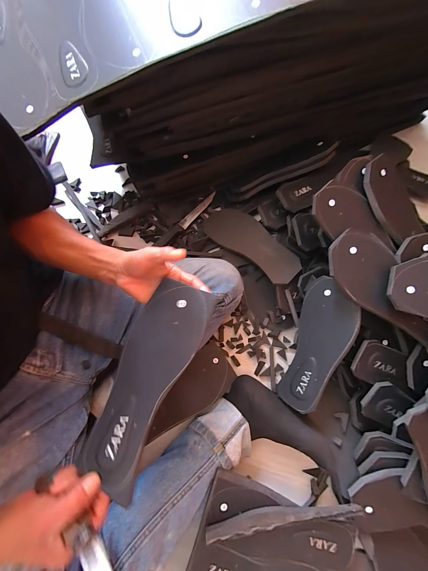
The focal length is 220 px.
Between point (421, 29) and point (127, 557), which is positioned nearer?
point (127, 557)

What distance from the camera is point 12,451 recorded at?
320 millimetres

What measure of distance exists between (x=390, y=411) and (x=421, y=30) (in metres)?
0.669

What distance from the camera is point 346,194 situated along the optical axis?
15.16 inches

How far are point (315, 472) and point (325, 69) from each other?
2.611ft

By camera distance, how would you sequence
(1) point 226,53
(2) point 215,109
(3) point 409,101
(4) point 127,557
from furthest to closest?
(3) point 409,101, (2) point 215,109, (1) point 226,53, (4) point 127,557

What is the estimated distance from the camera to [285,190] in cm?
52.2

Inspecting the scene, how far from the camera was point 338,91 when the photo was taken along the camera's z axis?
48.7cm

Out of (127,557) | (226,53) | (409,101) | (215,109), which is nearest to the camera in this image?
(127,557)

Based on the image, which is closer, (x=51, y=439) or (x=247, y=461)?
(x=51, y=439)

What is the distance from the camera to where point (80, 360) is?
375 mm

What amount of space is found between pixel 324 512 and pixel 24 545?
42.2 cm

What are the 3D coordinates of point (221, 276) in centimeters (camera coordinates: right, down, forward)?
(1.4, -1.6, 40.8)

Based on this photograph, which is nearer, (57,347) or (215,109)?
(57,347)

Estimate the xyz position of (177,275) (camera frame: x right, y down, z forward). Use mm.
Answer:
(-54, -14, 323)

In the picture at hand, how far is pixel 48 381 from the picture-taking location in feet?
1.128

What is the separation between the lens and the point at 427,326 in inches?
14.53

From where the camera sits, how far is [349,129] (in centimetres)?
58.4

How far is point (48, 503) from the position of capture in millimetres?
235

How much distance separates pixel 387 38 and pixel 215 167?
1.206ft

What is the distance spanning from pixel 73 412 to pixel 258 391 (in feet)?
1.059

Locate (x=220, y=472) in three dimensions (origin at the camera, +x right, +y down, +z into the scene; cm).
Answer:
(1.1, 31.6, 37.3)

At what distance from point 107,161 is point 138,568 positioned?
72.0 cm
